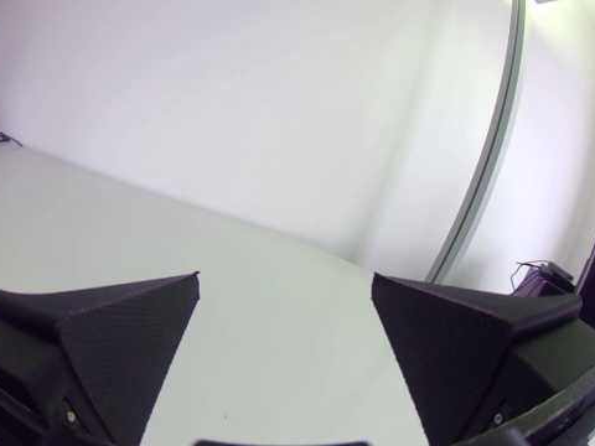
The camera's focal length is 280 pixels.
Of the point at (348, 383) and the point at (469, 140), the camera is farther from the point at (469, 140).
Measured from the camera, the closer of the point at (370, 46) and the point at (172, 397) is the point at (172, 397).
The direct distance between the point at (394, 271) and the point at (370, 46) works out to 0.737 metres.
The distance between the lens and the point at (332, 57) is 0.689 metres.
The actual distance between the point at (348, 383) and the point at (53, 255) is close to 0.500 metres.
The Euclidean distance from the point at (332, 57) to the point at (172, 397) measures 0.823 metres.
